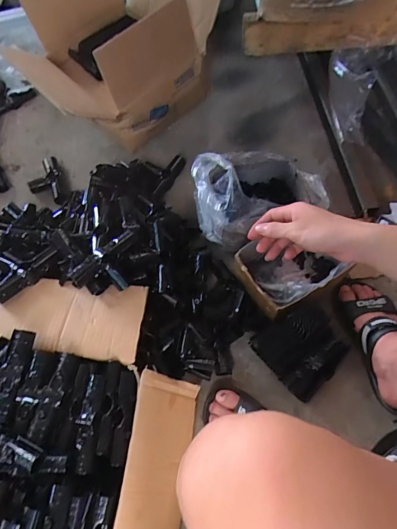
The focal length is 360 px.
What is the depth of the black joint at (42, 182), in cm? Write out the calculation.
Edge pixels: (54, 157), (54, 202)
Real size ≈ 11.5 cm
Size in the image = 202 - 157 = 45 px
Distance = focal length * real size / size in the image = 360 * 11.5 / 45 = 92.0 cm
